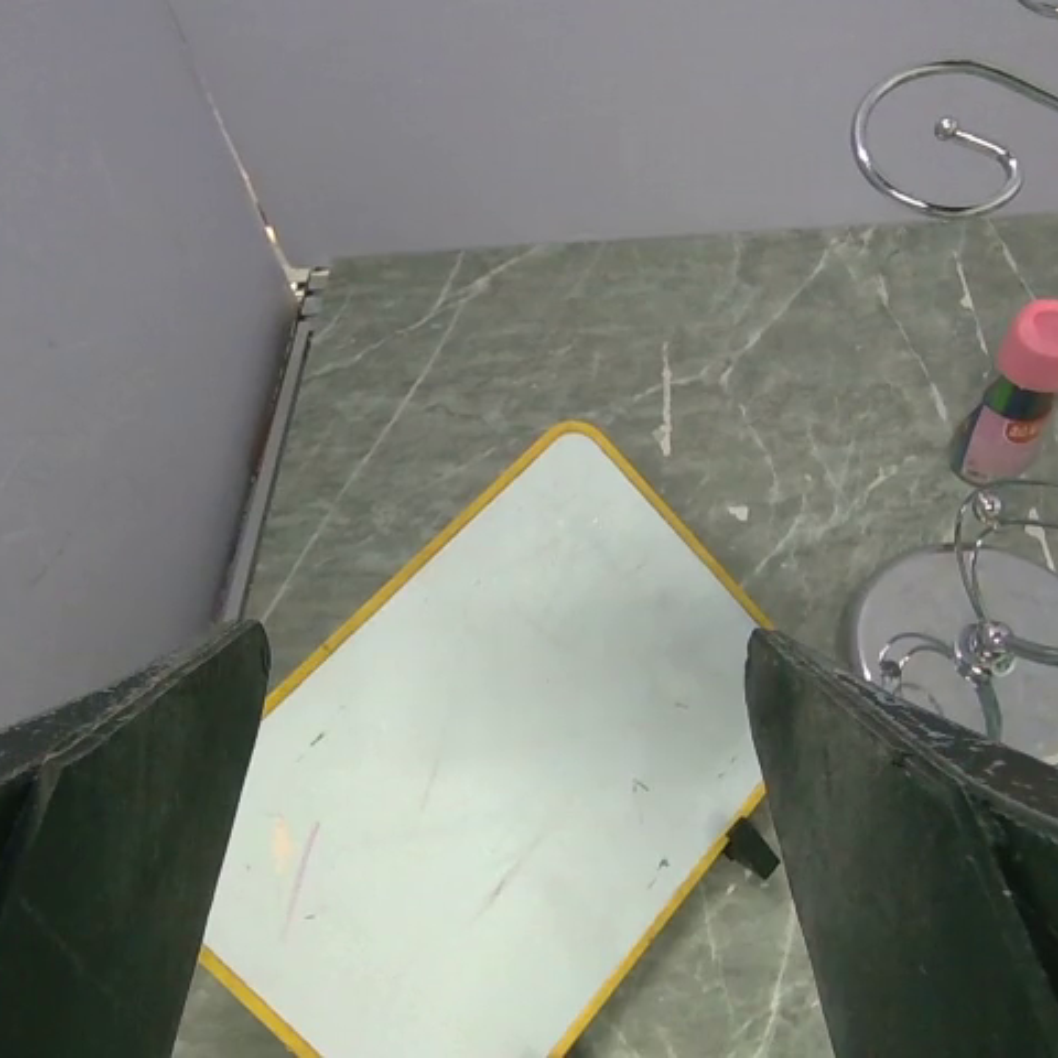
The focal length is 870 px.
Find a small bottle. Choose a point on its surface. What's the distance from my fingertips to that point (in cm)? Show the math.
Where the fingertips would meet: pixel (518, 644), depth ≈ 14.9 cm
Small bottle: pixel (1001, 435), depth ≈ 50.1 cm
Ahead = object depth − fingertip depth = 50.1 − 14.9 = 35.2 cm
Right of the fingertips ≈ 28.5 cm
Down from the fingertips ≈ -7.7 cm
Straight-line distance = √(ahead² + right² + down²) = √(35.2² + 28.5² + (-7.7)²) = 45.9 cm
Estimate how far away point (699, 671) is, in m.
0.442
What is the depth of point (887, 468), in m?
0.562
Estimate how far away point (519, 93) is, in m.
0.610
